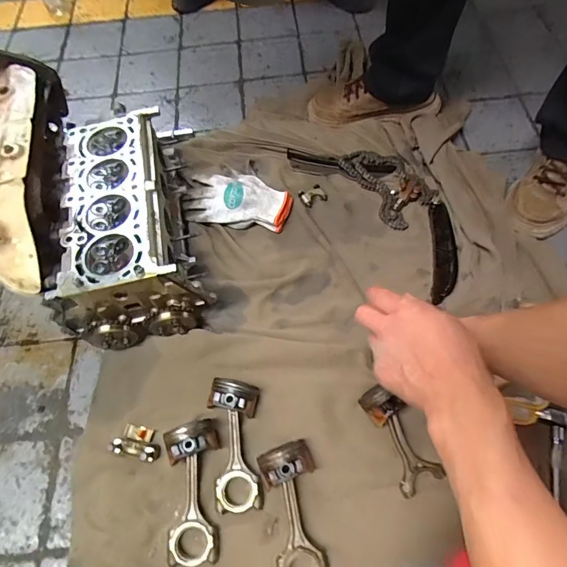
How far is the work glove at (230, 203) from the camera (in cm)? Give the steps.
Opposite edges: (183, 196), (291, 210)
Actual size ≈ 21.2 cm
Size in the image = √((291 − 183)² + (210 − 196)²) = 109 px
Focal length ≈ 400 px
Depth = focal length × actual size / size in the image = 400 × 21.2 / 109 = 77.8 cm
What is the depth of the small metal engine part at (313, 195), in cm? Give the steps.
Opposite edges: (301, 202), (324, 191)
Actual size ≈ 5.1 cm
Size in the image = √((324 − 301)² + (202 − 191)²) = 25 px
Depth = focal length × actual size / size in the image = 400 × 5.1 / 25 = 81.6 cm
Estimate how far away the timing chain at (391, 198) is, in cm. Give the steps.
Opposite edges: (339, 157), (408, 227)
Actual size ≈ 19.5 cm
Size in the image = √((408 − 339)² + (227 − 157)²) = 98 px
Depth = focal length × actual size / size in the image = 400 × 19.5 / 98 = 79.6 cm
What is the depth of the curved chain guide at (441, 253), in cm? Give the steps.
Opposite edges: (439, 200), (441, 303)
Actual size ≈ 18.9 cm
Size in the image = √((441 − 439)² + (303 − 200)²) = 103 px
Depth = focal length × actual size / size in the image = 400 × 18.9 / 103 = 73.4 cm
